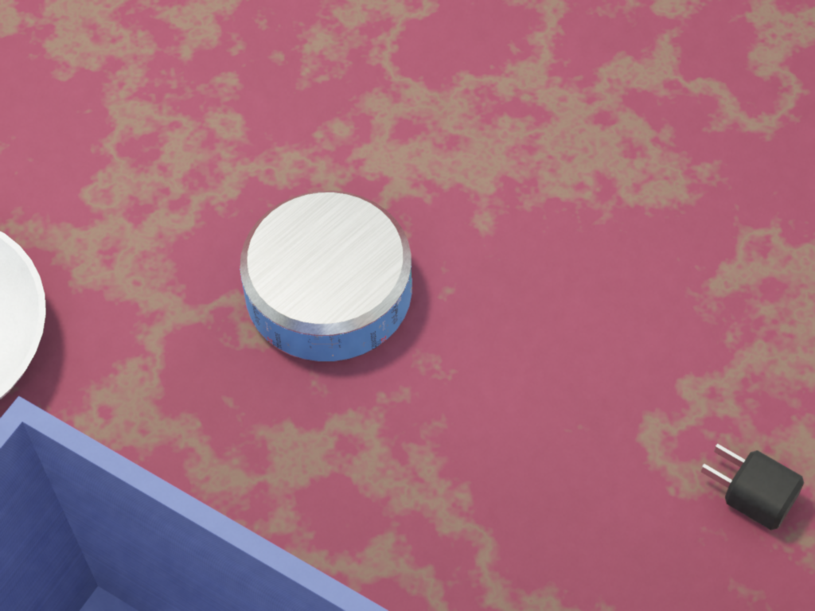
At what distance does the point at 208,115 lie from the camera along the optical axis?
0.918 metres

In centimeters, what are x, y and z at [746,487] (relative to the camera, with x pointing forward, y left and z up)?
(77.5, -15.7, -8.4)

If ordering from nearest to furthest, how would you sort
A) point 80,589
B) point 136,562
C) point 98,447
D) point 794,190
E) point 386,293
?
point 98,447, point 136,562, point 80,589, point 386,293, point 794,190

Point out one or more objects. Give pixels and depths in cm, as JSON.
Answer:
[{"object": "can", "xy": [326, 275], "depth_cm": 82.3}]

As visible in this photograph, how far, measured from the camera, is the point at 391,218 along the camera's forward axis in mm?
842

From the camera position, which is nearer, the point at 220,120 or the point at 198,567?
the point at 198,567

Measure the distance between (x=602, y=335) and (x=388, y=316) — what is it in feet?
0.361

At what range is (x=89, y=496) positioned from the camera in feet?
2.170

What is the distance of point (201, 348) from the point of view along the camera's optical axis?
0.843 metres

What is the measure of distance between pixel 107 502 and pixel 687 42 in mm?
455

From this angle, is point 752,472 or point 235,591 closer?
point 235,591

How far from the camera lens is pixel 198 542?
0.627 meters

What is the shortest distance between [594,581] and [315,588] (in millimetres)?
218

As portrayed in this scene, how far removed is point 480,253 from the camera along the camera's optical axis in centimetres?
87.0

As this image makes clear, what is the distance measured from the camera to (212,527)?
609 mm

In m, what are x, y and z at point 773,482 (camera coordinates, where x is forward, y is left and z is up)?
(0.776, -0.169, -0.082)

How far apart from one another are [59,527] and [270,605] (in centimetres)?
11.7

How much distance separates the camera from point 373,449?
813 millimetres
